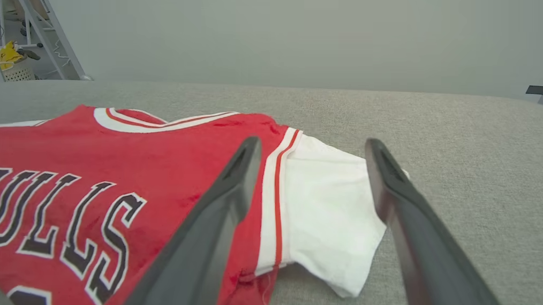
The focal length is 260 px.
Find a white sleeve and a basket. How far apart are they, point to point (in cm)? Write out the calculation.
White sleeve: at (333, 231), depth ≈ 18.4 cm
Basket: at (19, 72), depth ≈ 114.6 cm
Difference in the image plane ≈ 135.3 cm
Depth difference = 114.6 - 18.4 = 96.2 cm
Straight-line distance = sqrt(difference in the image plane^2 + depth difference^2) = sqrt(135.3^2 + 96.2^2) = 166.0 cm
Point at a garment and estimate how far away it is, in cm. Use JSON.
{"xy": [103, 171], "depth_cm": 19.9}
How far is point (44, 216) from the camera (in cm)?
17.2
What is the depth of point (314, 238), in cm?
17.1
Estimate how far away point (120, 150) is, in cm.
21.6
